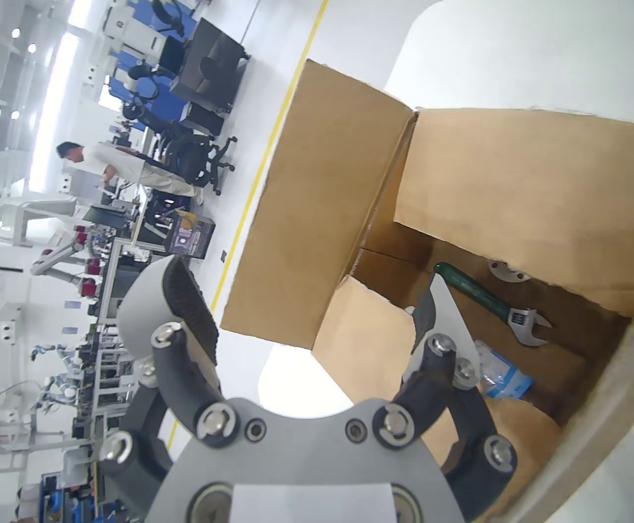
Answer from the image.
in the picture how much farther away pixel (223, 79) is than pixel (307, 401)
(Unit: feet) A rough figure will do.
Estimated 7 ft.
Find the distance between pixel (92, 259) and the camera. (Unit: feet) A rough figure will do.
Roughly 10 ft from the viewpoint.
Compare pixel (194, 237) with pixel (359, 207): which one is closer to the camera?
Pixel (359, 207) sits closer.
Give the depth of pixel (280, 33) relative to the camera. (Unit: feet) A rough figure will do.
About 7 ft.
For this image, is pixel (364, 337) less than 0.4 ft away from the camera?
Nope
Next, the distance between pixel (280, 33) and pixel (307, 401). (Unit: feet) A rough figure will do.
Approximately 11 ft.
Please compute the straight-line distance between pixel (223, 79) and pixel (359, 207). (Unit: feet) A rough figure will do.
My estimate is 11 ft.
